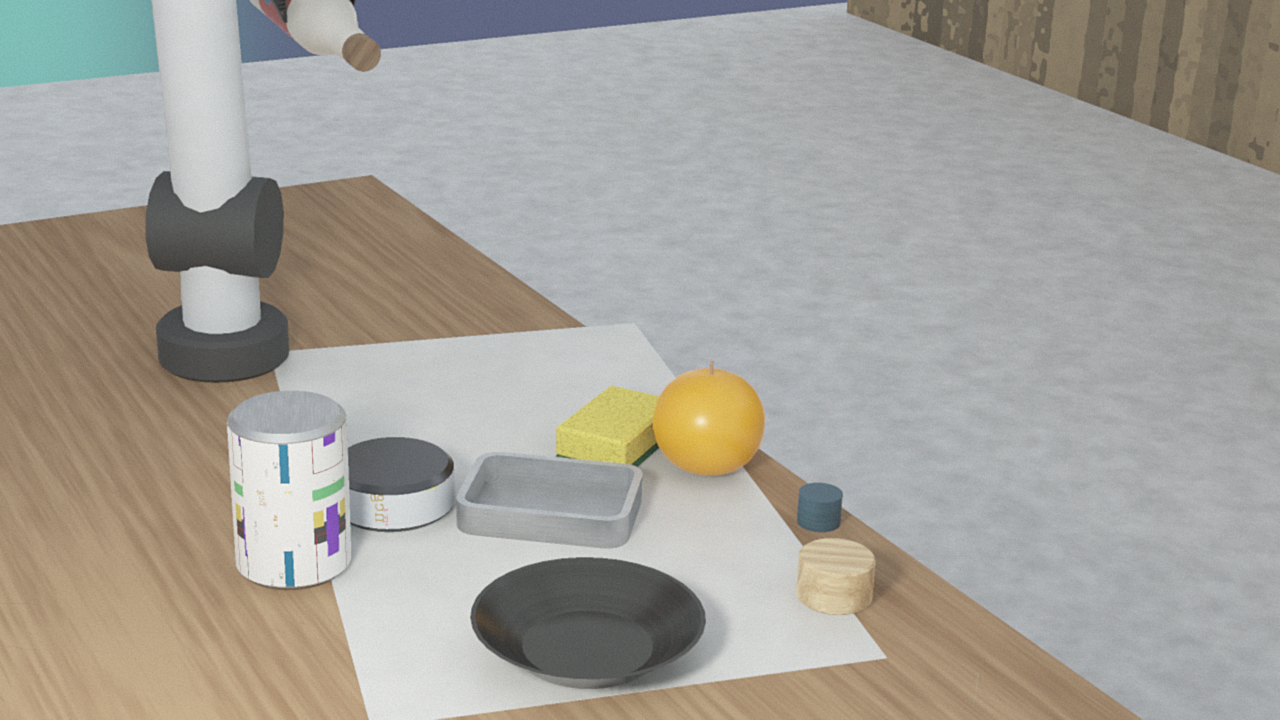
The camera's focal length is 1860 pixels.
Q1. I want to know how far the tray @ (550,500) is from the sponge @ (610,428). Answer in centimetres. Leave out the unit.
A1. 8

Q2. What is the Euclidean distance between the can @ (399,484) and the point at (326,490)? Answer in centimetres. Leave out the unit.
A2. 9

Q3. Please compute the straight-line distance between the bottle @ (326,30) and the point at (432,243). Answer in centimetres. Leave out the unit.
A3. 24

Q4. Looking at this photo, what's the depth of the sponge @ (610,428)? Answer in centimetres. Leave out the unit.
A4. 135

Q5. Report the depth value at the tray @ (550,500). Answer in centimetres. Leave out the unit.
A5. 130

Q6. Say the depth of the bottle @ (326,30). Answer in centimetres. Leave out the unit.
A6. 166

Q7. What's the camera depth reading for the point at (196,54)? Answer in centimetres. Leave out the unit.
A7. 138

